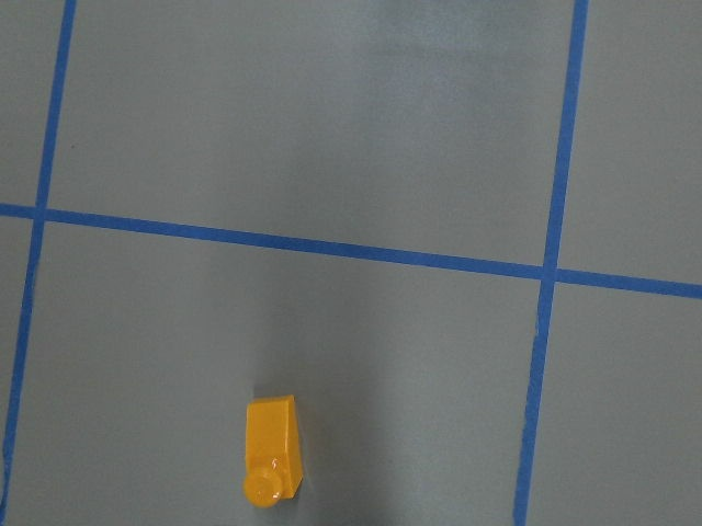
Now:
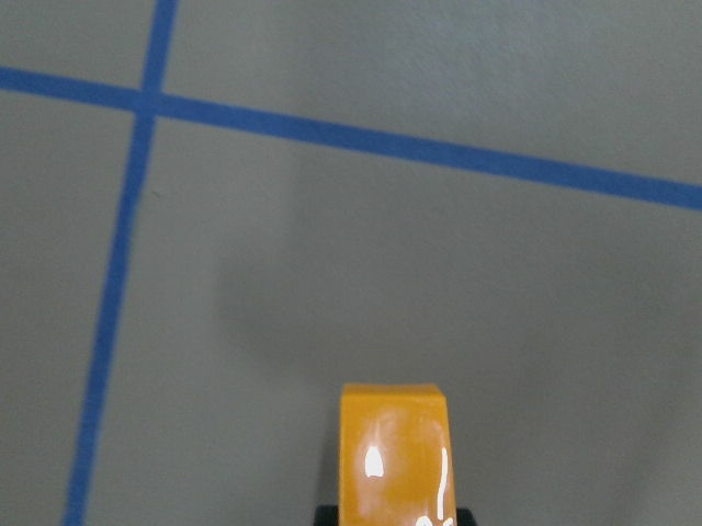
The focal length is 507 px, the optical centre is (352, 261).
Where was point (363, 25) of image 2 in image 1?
[128, 144]
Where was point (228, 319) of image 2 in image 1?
[62, 315]
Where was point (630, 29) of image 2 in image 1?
[272, 139]
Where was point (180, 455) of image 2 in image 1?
[39, 393]
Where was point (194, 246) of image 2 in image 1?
[42, 274]
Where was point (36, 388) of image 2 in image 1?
out of view
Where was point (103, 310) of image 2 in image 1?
out of view
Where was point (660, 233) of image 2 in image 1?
[293, 254]
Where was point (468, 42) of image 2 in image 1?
[186, 151]
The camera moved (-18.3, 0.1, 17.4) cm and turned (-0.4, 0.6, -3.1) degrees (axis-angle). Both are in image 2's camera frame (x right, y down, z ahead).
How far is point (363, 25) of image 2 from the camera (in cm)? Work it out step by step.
In image 1: (128, 144)
Lens distortion: small
With the camera's turn undone = (128, 144) rotated by (0.4, -0.6, 3.1) degrees = (128, 128)
Shift in x = 128 - 363 = -235 px
Pixels from centre = 128 - 352 = -224 px
Depth = (focal length × move right - pixels from centre × move ahead) / shift = (507 × (-18.3) - (-224) × 17.4) / (-235) = (-9278.1 - (-3897.6)) / (-235) = -5380.5 / (-235) = 22.9 cm
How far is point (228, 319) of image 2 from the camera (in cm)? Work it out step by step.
In image 1: (62, 315)
Lens distortion: small
With the camera's turn undone = (62, 315) rotated by (0.4, -0.6, 3.1) degrees = (53, 296)
Shift in x = 53 - 228 = -175 px
Pixels from centre = 53 - 352 = -299 px
Depth = (focal length × move right - pixels from centre × move ahead) / shift = (507 × (-18.3) - (-299) × 17.4) / (-175) = (-9278.1 - (-5202.6)) / (-175) = -4075.5 / (-175) = 23.3 cm
